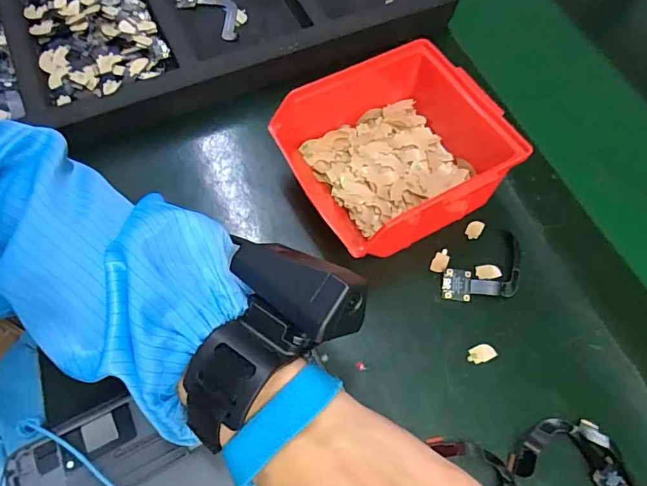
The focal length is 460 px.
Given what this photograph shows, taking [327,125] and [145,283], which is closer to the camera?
[145,283]

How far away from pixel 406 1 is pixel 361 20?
0.166 feet

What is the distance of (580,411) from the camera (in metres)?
0.282

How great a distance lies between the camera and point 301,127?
0.333 metres

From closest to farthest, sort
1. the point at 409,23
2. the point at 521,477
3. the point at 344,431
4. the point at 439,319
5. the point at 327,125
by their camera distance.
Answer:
the point at 344,431, the point at 521,477, the point at 439,319, the point at 327,125, the point at 409,23

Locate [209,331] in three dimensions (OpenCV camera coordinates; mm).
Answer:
(-54, 42, 216)

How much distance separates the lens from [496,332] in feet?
0.995

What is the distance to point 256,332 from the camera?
223 mm

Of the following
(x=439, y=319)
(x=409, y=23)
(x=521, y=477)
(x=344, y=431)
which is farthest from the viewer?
(x=409, y=23)

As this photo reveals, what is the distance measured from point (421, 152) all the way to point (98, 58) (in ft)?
0.908

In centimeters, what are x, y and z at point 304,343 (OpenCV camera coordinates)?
(-0.9, 4.7, 21.6)

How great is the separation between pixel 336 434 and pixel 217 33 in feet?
1.168

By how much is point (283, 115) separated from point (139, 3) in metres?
0.214

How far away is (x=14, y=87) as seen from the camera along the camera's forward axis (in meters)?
0.357

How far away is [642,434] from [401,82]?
279 mm

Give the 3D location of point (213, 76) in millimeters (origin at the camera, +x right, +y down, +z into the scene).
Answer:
(-87, -131, 356)

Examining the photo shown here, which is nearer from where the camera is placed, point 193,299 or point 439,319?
point 193,299

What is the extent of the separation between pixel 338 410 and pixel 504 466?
5.02 inches

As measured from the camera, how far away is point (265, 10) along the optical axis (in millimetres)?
421

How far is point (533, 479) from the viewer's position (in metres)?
0.264

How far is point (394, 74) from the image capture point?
0.337m

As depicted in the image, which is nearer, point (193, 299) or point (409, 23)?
point (193, 299)

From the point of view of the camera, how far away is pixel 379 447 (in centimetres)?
19.8
